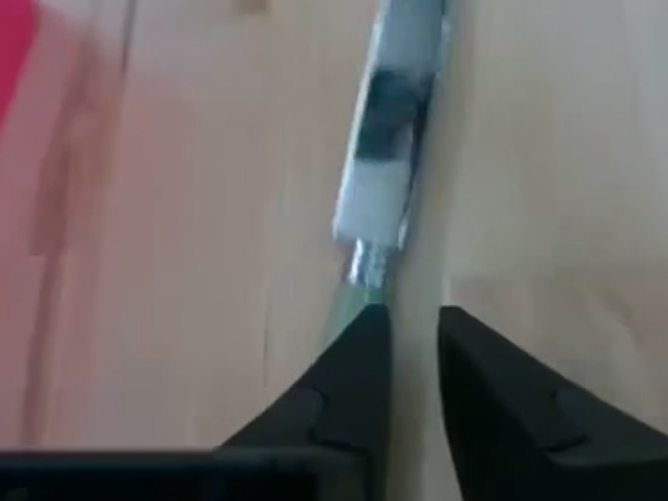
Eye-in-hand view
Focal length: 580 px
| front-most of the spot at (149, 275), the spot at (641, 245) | The spot at (641, 245). |
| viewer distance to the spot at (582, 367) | 11.1 cm. |
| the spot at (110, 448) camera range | 13.3 cm. |
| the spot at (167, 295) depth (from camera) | 14.1 cm. |
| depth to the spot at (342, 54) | 14.9 cm. |
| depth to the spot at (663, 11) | 12.8 cm. |
